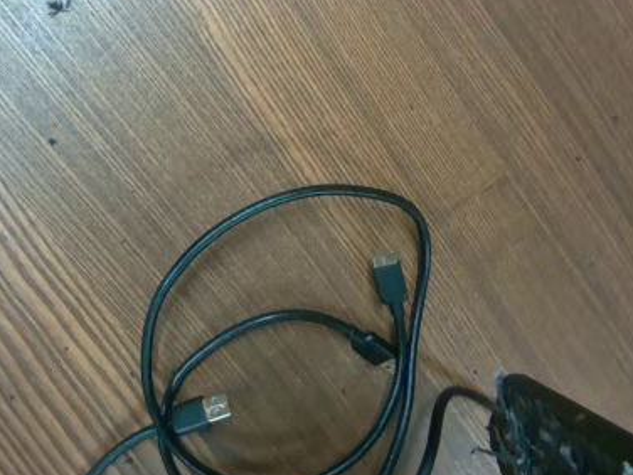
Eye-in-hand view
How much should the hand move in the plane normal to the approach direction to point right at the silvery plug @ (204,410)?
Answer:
left: 1.9 centimetres, down: 15.2 centimetres
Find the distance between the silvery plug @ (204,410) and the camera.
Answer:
28.9 centimetres
